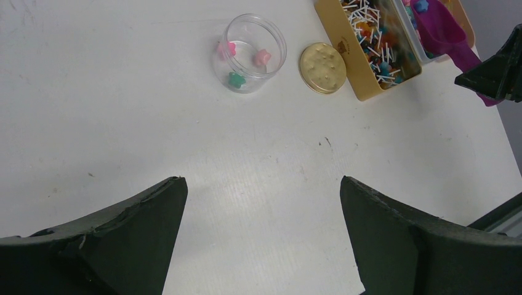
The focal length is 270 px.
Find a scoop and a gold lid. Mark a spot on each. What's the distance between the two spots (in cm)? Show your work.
Scoop: pixel (442, 35), depth ≈ 45.2 cm
Gold lid: pixel (321, 64), depth ≈ 42.2 cm
Gap in the image plane ≈ 22.4 cm
Depth gap = 45.2 - 42.2 = 3.0 cm
Total distance = sqrt(gap in the image plane^2 + depth gap^2) = sqrt(22.4^2 + 3.0^2) = 22.6 cm
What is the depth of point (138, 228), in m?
0.094
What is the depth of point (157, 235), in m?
0.111
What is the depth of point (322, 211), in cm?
39.5
